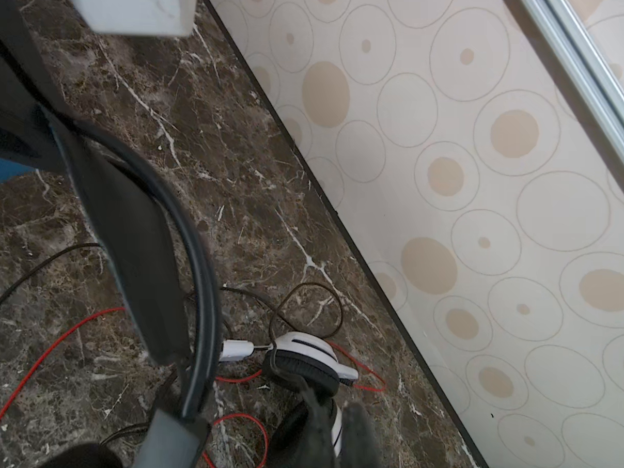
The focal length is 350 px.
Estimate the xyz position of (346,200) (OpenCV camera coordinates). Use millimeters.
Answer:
(69, -60, 664)

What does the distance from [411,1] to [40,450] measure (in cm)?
62.5

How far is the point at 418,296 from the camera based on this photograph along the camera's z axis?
63.3 centimetres

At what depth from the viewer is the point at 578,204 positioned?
0.412 metres

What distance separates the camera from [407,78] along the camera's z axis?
499 mm

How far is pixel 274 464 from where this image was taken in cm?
39.4

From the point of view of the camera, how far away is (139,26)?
0.092m

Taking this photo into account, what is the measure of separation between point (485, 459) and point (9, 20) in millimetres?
849

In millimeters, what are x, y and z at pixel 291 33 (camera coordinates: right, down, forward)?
(-33, -327, 603)

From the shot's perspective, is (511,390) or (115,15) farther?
(511,390)

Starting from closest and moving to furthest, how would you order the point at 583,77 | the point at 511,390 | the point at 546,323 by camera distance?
1. the point at 583,77
2. the point at 546,323
3. the point at 511,390

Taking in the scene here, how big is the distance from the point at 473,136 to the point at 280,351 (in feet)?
1.218

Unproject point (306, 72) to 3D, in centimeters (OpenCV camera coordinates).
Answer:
(-0.7, -27.0, 61.4)

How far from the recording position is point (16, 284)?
1.226 feet

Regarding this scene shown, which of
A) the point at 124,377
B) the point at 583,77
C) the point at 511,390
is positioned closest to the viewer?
the point at 583,77

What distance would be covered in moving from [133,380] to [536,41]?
1.897ft

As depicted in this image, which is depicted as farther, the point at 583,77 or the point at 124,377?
the point at 124,377

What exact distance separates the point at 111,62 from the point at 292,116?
0.975 feet

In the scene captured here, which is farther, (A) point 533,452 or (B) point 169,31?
(A) point 533,452

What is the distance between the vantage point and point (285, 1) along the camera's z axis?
0.586 meters

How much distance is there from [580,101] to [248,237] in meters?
0.458

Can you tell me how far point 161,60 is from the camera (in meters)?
0.564

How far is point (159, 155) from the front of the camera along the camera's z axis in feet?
1.657
